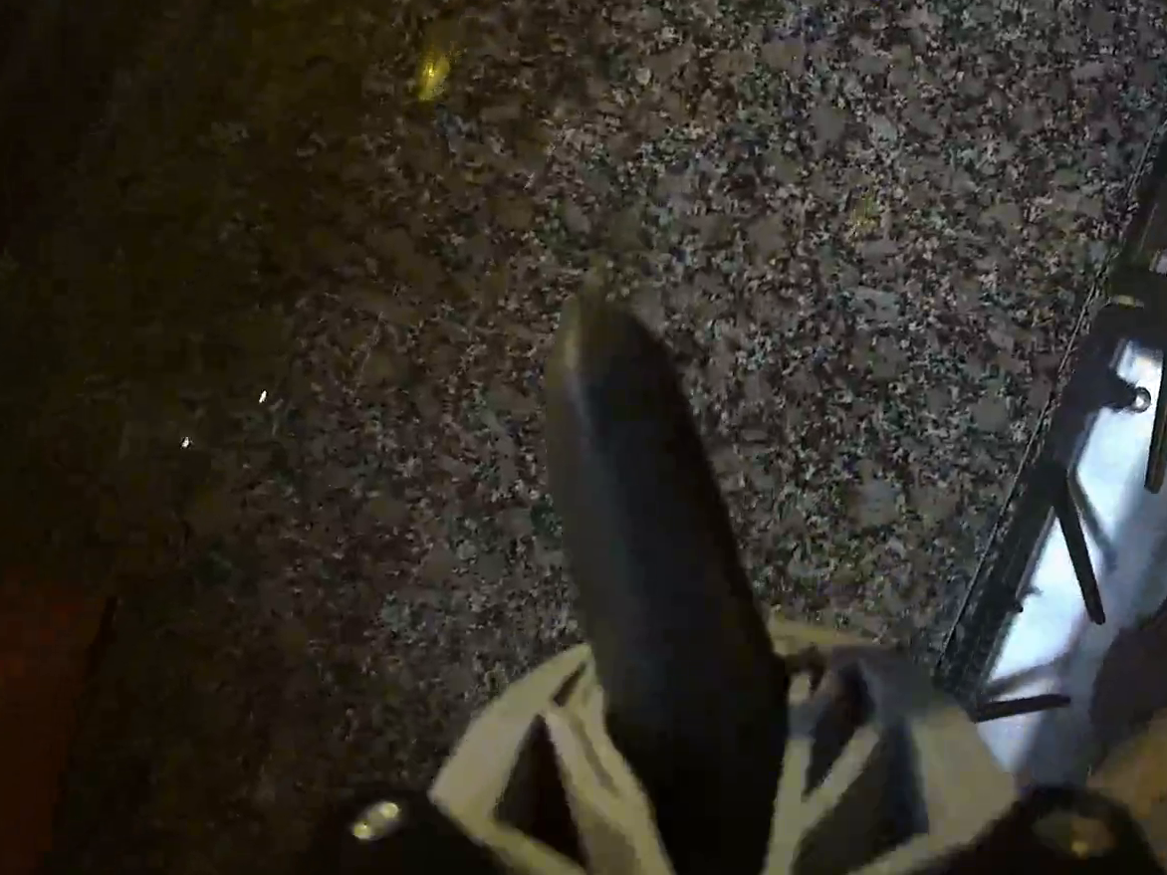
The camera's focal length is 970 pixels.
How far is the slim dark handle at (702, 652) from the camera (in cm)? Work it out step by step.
Physical size ≈ 1.8 cm
Edge pixels: (603, 687), (766, 630)
Size in the image = sqrt((766 - 603)^2 + (687 - 630)^2) = 173 px
Distance from the camera = focal length * physical size / size in the image = 970 * 1.8 / 173 = 10.1 cm
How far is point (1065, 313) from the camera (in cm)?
56.0
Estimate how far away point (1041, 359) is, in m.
0.561
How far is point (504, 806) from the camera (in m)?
0.086
